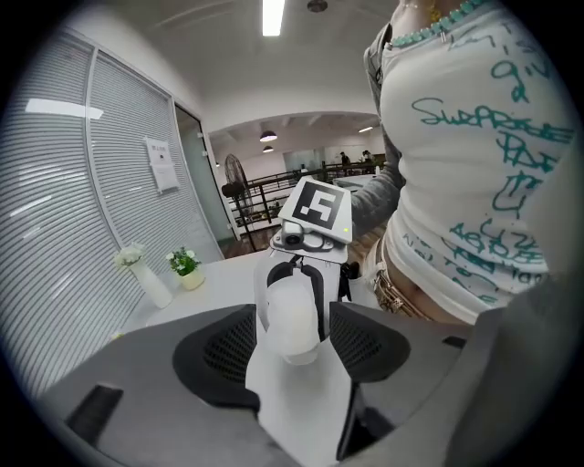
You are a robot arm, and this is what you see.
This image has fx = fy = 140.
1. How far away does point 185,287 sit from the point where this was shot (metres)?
It's about 0.537 m away.
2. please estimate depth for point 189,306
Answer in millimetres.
That's 448 mm.
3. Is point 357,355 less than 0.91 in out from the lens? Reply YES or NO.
NO
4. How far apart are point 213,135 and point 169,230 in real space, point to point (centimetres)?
I'd say 224.2 cm.
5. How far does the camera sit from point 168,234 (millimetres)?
About 911 mm from the camera.
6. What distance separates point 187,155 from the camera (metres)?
Roughly 1.728 m.
